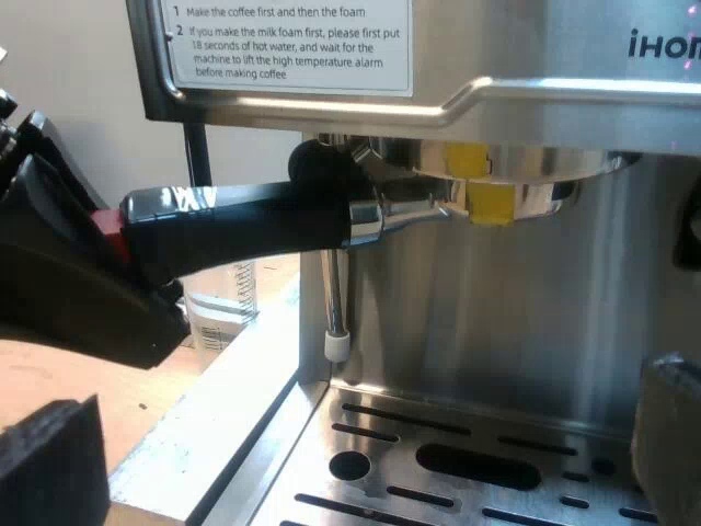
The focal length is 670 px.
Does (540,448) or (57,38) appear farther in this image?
(57,38)

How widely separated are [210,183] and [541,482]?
2.697ft

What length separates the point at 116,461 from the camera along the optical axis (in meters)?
0.40

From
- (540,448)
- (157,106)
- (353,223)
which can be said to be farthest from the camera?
(540,448)

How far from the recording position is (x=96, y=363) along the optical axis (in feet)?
1.61

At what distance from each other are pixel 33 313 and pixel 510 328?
0.21 meters

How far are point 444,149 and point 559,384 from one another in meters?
0.17

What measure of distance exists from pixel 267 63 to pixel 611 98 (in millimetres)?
89

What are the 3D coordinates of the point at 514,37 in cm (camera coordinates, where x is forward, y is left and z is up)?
(16.1, -3.7, 5.7)

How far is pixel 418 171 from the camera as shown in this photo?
207 mm

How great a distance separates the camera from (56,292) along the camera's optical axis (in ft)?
0.64

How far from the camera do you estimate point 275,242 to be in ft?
0.74

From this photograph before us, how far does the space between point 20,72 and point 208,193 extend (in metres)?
1.45

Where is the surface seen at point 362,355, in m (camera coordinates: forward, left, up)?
(0.352, -0.001, -0.043)

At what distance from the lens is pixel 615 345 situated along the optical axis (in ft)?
1.01

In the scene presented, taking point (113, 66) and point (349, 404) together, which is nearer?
point (349, 404)

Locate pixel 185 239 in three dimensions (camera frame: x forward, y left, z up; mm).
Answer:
(210, 55, 11)

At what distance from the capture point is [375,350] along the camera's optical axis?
349 mm

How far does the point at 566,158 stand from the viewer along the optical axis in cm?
19.5

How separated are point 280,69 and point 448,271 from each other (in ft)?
0.52

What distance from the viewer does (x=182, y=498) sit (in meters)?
0.30

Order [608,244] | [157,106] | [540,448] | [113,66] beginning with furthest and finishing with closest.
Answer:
[113,66] > [540,448] > [608,244] > [157,106]

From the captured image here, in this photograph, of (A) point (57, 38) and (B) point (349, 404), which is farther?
(A) point (57, 38)
